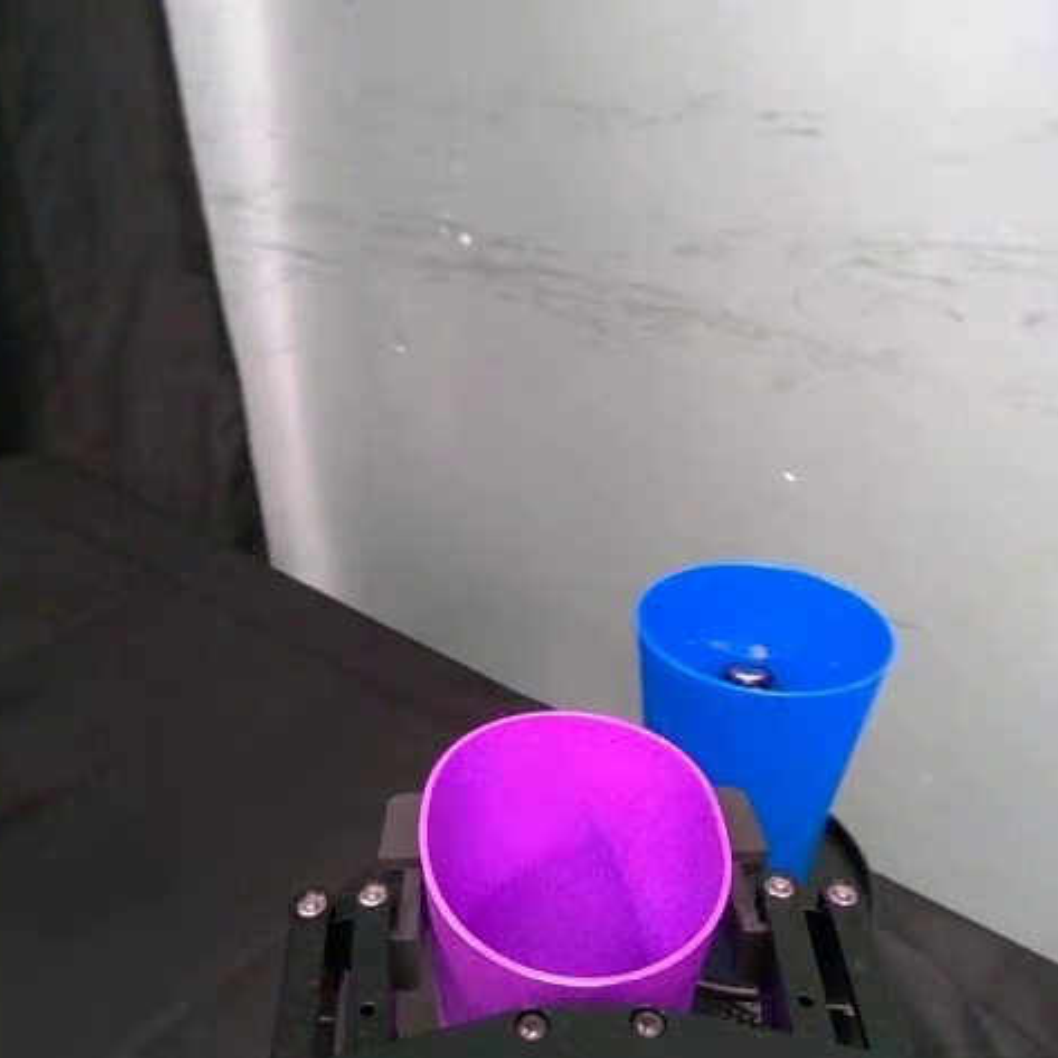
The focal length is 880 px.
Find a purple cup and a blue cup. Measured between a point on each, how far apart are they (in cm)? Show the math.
Purple cup: pixel (575, 851), depth ≈ 17.1 cm
Blue cup: pixel (779, 631), depth ≈ 25.0 cm
Offset in the image plane ≈ 7.3 cm
Depth offset = 25.0 - 17.1 = 7.9 cm
Distance = sqrt(offset in the image plane^2 + depth offset^2) = sqrt(7.3^2 + 7.9^2) = 10.8 cm
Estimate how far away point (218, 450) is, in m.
0.92
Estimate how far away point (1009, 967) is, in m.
0.33
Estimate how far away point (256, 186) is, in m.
0.91
